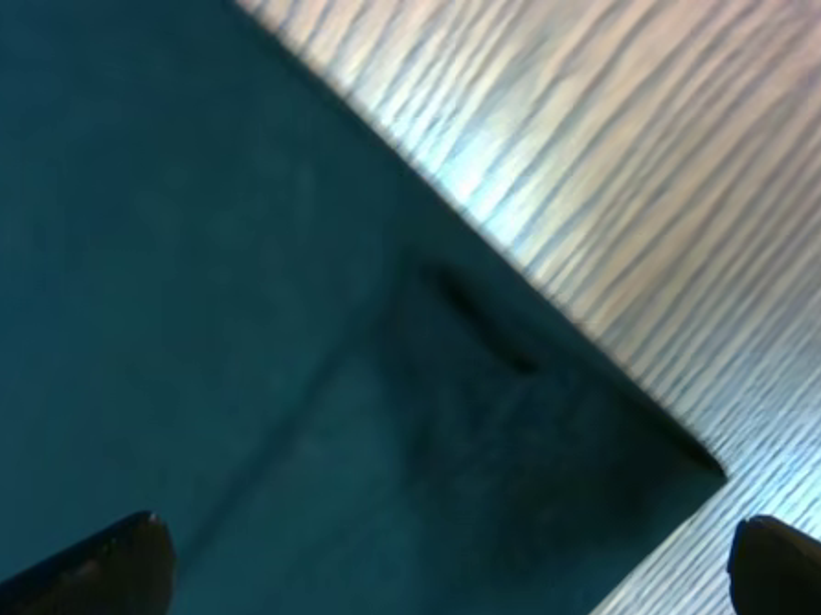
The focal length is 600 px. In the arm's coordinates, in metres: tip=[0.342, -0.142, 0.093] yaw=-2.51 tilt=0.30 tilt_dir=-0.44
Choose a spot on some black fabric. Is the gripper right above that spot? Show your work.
Black fabric: pixel (204, 331)
Where the gripper would land: (498, 386)
Offset right in the picture: about -0.102 m
Offset up in the picture: about 0.014 m
Picture right, in the arm's axes = (cos(yaw), sin(yaw)) = (cos(-2.51), sin(-2.51)) = (-0.807, -0.590)
Picture up, in the arm's axes = (-sin(yaw), cos(yaw)) = (0.590, -0.807)
Move = offset right * picture right + offset up * picture up = -0.102 * (-0.807, -0.590) + 0.014 * (0.590, -0.807) = (0.091, 0.049) m
Target = tip + move = (0.342, -0.142) + (0.091, 0.049) = (0.433, -0.093) m
Distance to move = sqrt(0.091^2 + 0.049^2) = 0.103 m
Lined up (within 0.02 m)? 0.103 >= 0.02, so no
